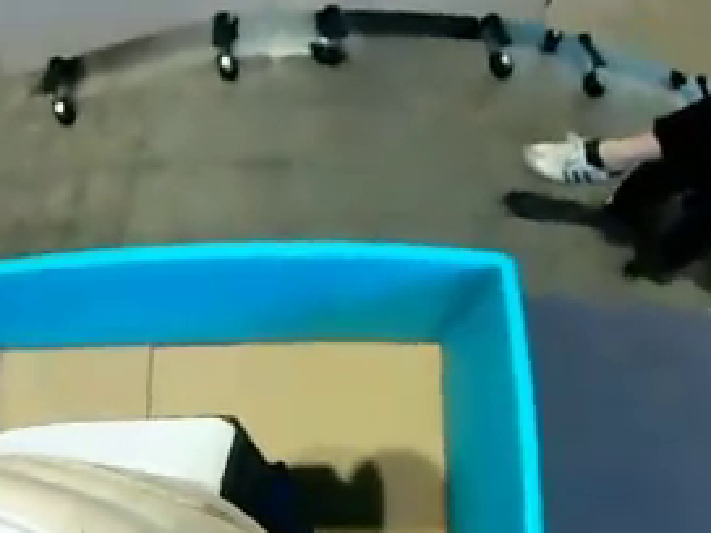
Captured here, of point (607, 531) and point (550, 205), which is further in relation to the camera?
point (550, 205)

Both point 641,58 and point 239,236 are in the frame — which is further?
point 641,58

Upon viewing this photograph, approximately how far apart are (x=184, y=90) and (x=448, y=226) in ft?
2.767

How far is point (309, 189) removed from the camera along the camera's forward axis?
1378mm

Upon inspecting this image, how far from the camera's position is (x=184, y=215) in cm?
131.9

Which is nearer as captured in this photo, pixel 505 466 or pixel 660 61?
pixel 505 466

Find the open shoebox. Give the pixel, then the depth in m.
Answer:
(218,291), 0.301 m

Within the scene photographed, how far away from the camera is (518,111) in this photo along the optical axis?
158.9 centimetres

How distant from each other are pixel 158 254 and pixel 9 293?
0.105 metres

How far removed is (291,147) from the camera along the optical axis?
1.434 m

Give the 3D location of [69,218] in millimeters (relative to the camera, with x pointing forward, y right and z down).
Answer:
(1295, -729, -161)

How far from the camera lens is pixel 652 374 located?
0.418m

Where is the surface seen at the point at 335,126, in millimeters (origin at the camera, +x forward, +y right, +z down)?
(1480, -50, -387)

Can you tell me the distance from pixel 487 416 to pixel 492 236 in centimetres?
112.5

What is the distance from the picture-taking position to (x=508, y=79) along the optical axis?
1652mm

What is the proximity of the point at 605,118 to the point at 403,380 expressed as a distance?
1585 mm

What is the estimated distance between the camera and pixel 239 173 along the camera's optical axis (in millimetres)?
1384

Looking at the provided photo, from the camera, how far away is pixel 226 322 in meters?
0.345
